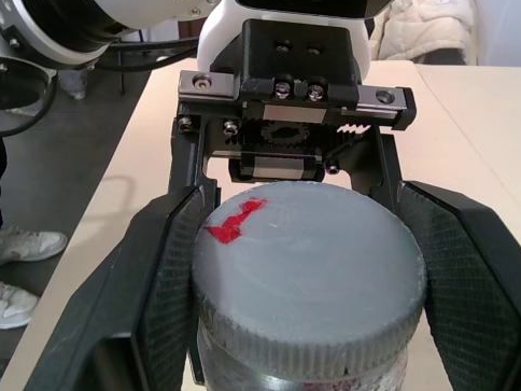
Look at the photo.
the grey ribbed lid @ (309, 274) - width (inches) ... 1.7
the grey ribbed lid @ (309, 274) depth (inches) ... 3.2
